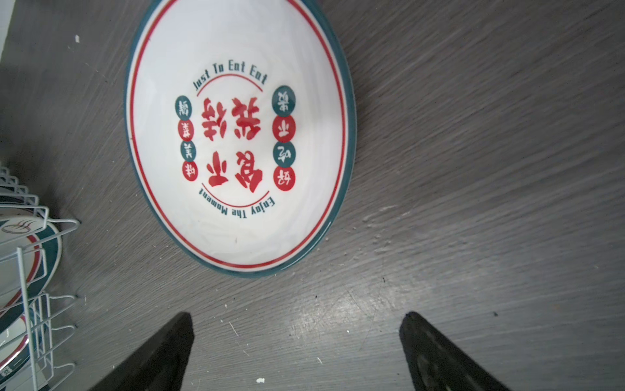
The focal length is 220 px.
The forward offset of the plate at (242, 108) from the gripper's fingertips along the gripper's pointing direction is 10.6cm.
Compared with the fingertips, the plate at (242, 108) sits off to the side by 4.5cm left.
Viewed through the wrist-mounted camera, the plate at (242, 108) is displaced vertically from the gripper's boresight by 7.1cm up.
